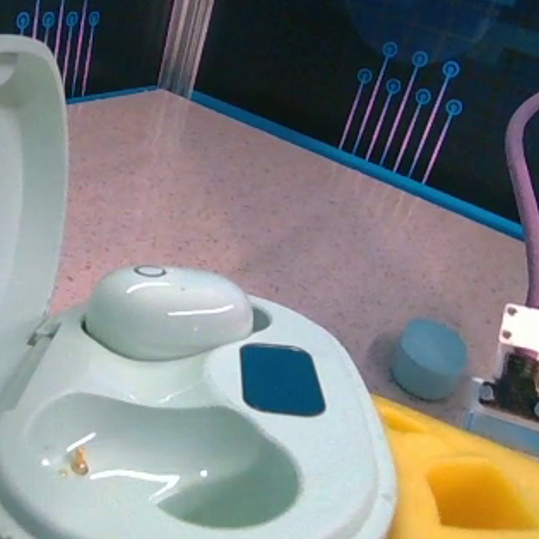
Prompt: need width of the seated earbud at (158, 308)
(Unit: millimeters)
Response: Just about 12 mm.

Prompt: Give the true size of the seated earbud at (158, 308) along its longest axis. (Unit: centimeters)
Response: Roughly 2.1 cm.

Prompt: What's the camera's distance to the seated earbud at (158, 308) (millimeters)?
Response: About 77 mm from the camera.

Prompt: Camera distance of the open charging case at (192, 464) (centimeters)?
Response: Depth: 6.2 cm.

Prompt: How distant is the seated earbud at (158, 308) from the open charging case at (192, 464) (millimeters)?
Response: Approximately 19 mm.

